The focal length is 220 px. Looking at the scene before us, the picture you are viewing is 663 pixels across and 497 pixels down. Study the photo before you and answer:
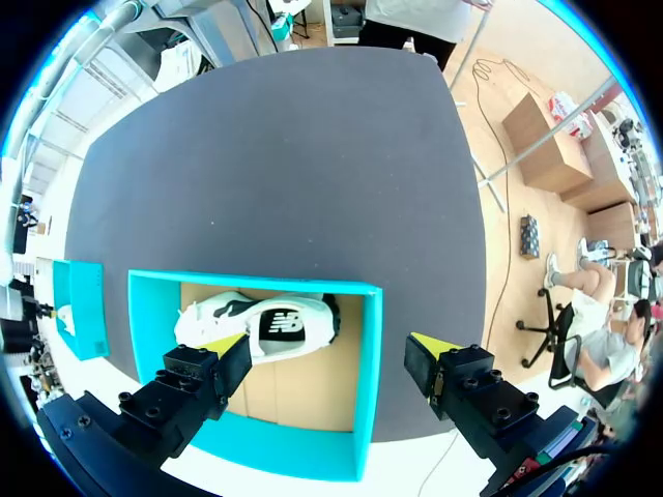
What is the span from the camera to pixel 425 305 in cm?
33.8

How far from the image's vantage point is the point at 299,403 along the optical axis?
32.8 cm

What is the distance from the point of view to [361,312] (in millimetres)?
342

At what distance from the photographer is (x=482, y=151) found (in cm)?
111.3

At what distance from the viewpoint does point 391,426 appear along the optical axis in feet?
1.035

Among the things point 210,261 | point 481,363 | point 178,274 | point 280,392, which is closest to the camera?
point 481,363

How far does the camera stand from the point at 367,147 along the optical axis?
0.375 metres

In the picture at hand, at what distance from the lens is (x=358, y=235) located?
359 mm

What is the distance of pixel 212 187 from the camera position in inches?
15.34

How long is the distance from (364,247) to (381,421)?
33.5cm

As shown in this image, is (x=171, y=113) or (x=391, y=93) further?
(x=171, y=113)

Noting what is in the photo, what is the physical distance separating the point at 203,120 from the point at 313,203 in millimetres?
393

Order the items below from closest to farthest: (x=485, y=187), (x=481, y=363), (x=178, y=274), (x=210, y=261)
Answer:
(x=481, y=363) < (x=178, y=274) < (x=210, y=261) < (x=485, y=187)

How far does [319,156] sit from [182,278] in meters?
0.306

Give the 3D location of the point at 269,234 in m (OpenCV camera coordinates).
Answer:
(-0.103, -0.033, 0.369)

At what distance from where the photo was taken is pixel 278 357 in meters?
0.250

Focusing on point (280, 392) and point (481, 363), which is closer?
point (481, 363)

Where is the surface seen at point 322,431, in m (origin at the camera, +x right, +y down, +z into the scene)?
(-0.013, 0.336, 0.314)

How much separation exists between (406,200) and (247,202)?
28.8 centimetres

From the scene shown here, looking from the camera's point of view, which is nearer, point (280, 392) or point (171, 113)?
point (280, 392)

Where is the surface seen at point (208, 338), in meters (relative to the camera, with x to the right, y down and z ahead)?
(-0.178, 0.124, 0.271)

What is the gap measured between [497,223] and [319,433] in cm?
141.7

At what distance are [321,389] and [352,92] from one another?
0.604m
